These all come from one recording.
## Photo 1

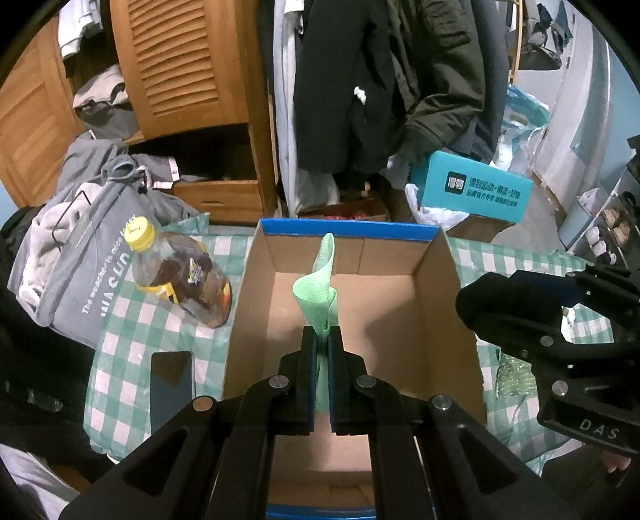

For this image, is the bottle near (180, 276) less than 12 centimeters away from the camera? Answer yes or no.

No

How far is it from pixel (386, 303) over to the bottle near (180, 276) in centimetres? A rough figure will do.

~27 centimeters

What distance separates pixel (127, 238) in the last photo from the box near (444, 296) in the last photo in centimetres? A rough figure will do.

~33 centimeters

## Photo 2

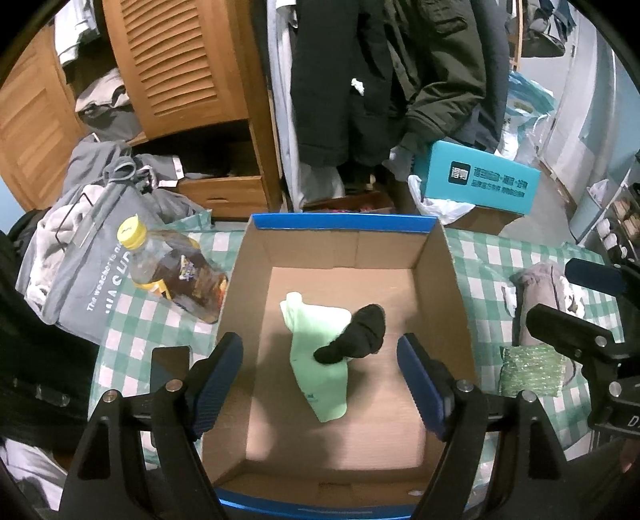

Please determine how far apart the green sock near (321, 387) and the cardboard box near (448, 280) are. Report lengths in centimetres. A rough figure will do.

~18 centimeters

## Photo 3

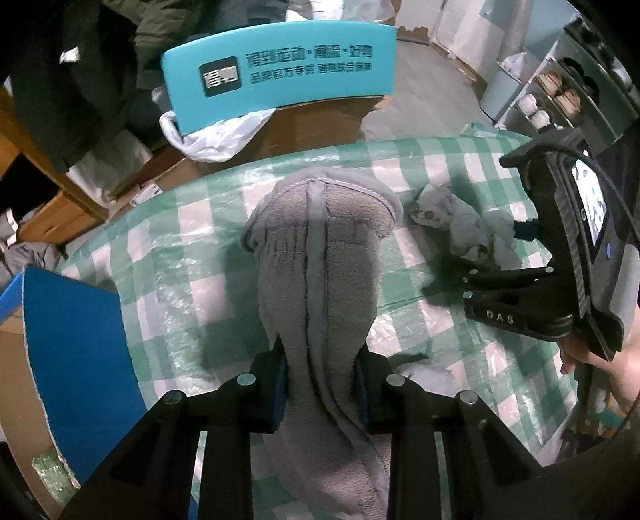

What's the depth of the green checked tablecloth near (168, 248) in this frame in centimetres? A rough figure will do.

~17 centimeters

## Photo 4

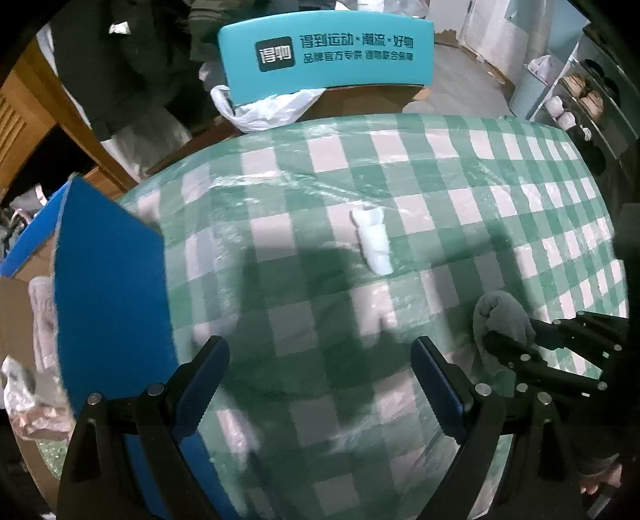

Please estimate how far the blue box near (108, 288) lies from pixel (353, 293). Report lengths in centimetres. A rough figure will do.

~16 centimeters

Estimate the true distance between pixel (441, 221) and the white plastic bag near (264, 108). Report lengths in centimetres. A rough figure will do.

~29 centimeters

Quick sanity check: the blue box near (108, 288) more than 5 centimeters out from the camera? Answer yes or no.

Yes

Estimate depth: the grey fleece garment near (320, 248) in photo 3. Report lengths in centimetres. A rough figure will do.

~10 centimeters

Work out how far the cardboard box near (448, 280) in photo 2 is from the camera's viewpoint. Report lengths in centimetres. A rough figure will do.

~23 centimeters

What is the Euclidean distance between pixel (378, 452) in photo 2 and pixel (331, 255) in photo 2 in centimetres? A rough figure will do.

~26 centimeters

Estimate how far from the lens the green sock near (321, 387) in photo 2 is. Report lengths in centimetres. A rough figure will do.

~25 centimeters

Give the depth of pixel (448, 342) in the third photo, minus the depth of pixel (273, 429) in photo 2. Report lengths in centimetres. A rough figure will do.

-5 centimeters

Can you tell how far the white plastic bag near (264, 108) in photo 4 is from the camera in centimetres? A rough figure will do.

~29 centimeters

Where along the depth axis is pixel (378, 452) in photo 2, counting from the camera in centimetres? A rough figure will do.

~22 centimeters

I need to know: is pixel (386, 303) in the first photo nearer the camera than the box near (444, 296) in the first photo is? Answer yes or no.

No

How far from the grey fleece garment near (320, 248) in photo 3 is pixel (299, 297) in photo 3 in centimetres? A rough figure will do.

~2 centimeters

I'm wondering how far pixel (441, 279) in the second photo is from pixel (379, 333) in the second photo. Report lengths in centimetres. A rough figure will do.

~9 centimeters

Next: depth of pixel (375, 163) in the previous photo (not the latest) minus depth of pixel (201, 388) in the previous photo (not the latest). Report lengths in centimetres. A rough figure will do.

~6 centimeters

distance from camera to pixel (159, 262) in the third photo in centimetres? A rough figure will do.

~17 centimeters

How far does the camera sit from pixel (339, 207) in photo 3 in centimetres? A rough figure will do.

~11 centimeters

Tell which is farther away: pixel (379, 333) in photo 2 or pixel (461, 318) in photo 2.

Pixel (379, 333) in photo 2

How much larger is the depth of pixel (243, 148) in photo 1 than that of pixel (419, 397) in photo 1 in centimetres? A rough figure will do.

~73 centimeters

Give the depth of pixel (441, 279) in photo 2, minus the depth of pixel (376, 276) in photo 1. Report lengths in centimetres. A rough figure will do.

-12 centimeters

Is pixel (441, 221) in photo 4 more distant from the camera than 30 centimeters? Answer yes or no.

No

